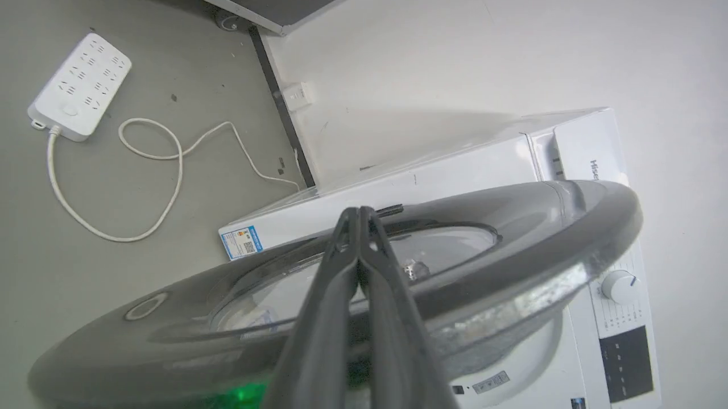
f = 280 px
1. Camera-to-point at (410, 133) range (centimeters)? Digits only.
105.6
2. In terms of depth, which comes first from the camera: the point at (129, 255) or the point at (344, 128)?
point at (129, 255)
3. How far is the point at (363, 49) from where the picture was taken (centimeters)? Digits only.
104.0
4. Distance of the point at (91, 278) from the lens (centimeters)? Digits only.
47.3
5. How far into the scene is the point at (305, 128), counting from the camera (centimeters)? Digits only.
118.1
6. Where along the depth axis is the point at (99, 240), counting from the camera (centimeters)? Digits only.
49.9
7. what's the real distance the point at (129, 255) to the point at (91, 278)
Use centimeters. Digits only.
7.4
